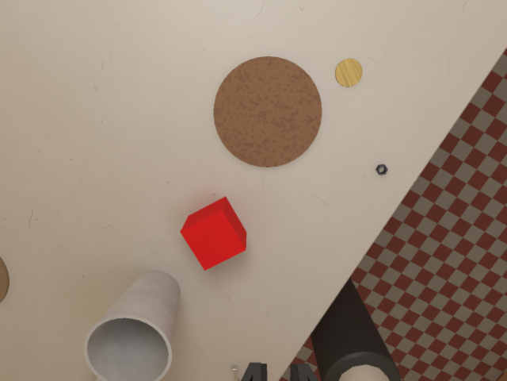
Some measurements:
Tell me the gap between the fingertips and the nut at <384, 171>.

The straight-line distance between the gripper tips and the nut at <384, 171> is 10.9 in.

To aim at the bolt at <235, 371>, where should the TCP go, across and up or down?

The in-plane displacement between the gripper axis and the bolt at <235, 371> amounts to 1.3 in left and 8.7 in down.

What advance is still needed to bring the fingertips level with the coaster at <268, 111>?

Looking down the gripper's axis, the fingertips are behind the coaster at <268, 111> by 9.7 in.

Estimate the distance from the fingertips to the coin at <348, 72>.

The separation between the fingertips and the coin at <348, 72> measures 11.2 in.

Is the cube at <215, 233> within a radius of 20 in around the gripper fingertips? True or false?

true

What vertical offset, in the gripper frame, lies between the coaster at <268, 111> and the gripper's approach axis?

To line the gripper up with the coaster at <268, 111> in its own frame, it must move 3.0 in up.

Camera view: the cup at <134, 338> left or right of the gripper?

With respect to the fingers, the cup at <134, 338> is located on the left.

